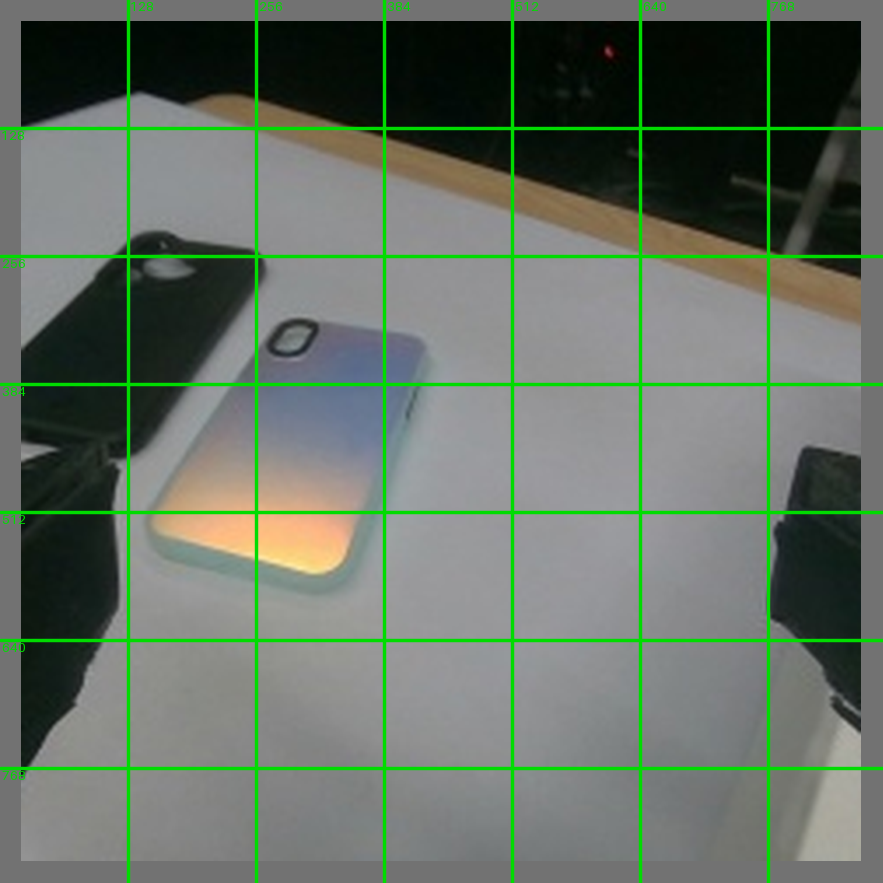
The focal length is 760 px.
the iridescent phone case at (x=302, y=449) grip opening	3.0 inches
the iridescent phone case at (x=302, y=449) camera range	11.5 inches
